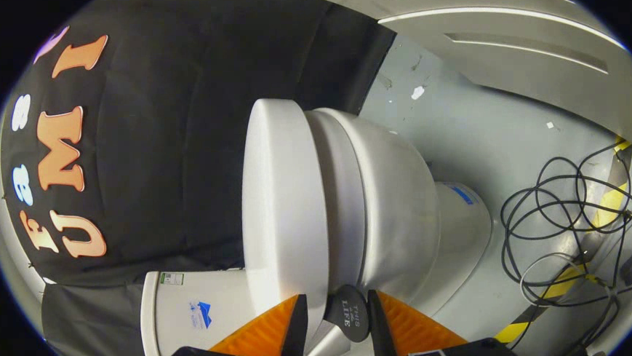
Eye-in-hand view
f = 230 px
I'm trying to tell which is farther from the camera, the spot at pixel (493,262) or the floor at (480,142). The floor at (480,142)
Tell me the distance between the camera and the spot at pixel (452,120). 49.8 centimetres
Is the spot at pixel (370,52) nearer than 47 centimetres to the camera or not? No
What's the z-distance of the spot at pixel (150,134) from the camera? 82.1 centimetres
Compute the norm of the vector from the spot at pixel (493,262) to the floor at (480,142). 29.1 centimetres
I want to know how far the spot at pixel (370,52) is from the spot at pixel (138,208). 153.6 centimetres
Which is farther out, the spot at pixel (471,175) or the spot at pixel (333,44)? The spot at pixel (333,44)
